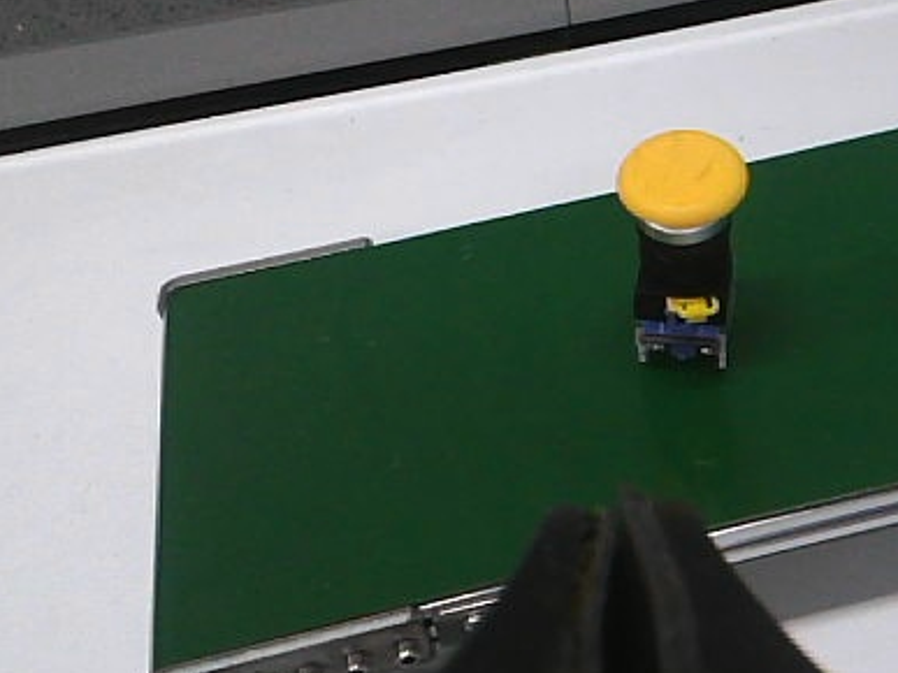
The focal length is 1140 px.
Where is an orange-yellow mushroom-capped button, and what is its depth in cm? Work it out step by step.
Location: (683, 179)
Edges: (618, 179), (748, 179)
Apparent size = 748 - 618 = 130 px
Physical size: about 3.7 cm
Distance from the camera = focal length * physical size / apparent size = 1140 * 3.7 / 130 = 32.4 cm
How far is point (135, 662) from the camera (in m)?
0.40
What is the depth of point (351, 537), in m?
0.35
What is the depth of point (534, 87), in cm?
58.4
